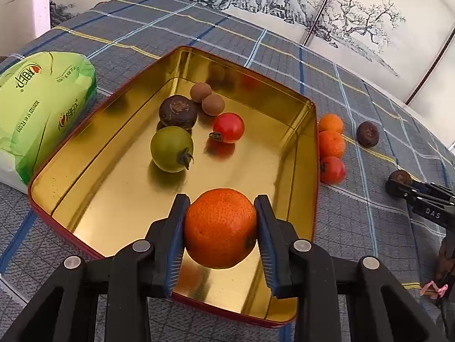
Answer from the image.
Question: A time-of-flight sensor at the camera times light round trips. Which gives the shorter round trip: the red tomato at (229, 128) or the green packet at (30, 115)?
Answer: The green packet

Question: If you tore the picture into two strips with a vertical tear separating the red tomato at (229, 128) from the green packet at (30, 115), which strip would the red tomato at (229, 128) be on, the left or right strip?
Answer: Right

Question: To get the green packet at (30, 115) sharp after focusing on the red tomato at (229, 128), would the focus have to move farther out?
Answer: No

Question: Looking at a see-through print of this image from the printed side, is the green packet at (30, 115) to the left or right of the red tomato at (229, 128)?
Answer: Left

